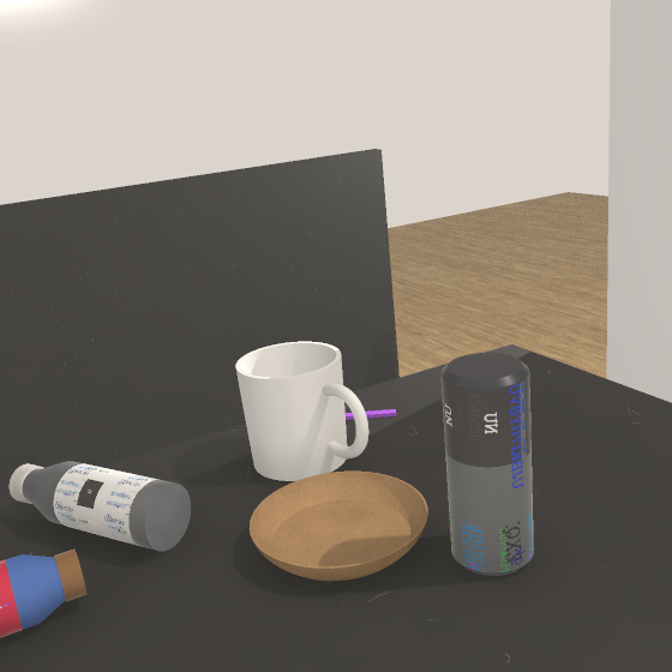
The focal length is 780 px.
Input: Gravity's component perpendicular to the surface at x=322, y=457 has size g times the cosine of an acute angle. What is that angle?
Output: about 87 deg
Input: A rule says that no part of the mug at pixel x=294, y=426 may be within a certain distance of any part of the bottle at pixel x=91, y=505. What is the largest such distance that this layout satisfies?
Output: about 8.4 cm
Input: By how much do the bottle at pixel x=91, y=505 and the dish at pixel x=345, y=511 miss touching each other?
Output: about 5.1 cm
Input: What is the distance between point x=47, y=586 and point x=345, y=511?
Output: about 21.1 cm
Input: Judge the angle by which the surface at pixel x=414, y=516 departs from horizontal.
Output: about 49 deg
